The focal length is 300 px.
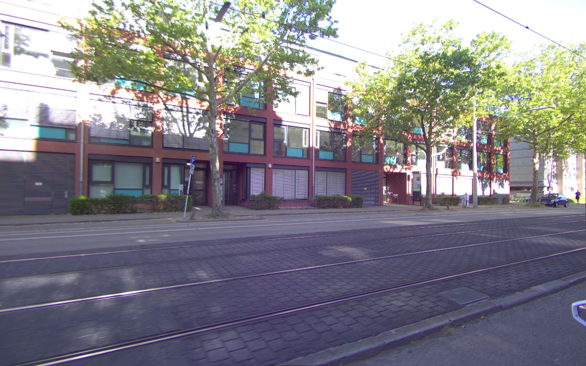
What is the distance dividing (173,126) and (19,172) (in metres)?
7.88

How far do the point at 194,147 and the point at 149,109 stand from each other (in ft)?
10.9

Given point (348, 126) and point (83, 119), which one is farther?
point (348, 126)

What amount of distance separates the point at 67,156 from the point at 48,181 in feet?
5.17

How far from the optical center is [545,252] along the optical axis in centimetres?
633

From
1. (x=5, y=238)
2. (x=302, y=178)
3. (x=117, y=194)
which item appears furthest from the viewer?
(x=302, y=178)

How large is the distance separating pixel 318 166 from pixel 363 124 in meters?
4.66

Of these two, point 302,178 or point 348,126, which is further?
point 348,126

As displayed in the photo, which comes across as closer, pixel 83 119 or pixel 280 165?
pixel 83 119

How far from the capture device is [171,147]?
61.2ft

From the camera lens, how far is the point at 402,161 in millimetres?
29430

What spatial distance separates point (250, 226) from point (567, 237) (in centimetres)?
991

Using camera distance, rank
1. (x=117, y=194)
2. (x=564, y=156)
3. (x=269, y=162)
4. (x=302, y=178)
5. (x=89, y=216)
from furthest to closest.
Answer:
(x=564, y=156) → (x=302, y=178) → (x=269, y=162) → (x=117, y=194) → (x=89, y=216)

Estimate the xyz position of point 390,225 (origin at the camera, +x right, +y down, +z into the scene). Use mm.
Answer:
(3412, 1405, 10771)

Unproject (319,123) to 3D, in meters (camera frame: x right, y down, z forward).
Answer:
(1.99, -4.79, 24.38)

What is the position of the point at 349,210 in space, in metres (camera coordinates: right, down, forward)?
(3.58, 1.62, 20.04)

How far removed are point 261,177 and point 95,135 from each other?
33.7 ft

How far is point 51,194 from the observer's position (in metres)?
15.9

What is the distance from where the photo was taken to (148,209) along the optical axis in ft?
53.8

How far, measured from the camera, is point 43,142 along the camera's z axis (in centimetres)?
1558

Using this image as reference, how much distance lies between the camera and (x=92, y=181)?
16.9 m

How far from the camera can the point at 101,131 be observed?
17.0 meters

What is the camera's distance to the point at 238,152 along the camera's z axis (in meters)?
20.9
